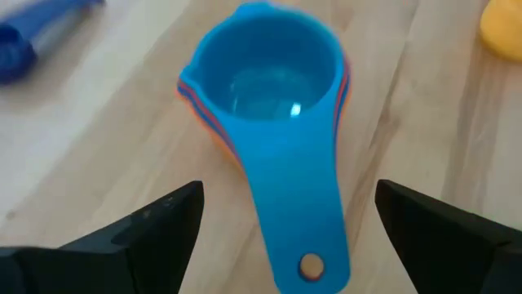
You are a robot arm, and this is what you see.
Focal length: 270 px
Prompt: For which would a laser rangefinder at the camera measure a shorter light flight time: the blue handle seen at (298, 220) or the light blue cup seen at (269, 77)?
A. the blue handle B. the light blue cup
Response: A.

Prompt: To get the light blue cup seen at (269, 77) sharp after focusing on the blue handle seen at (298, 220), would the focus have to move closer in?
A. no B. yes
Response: A.

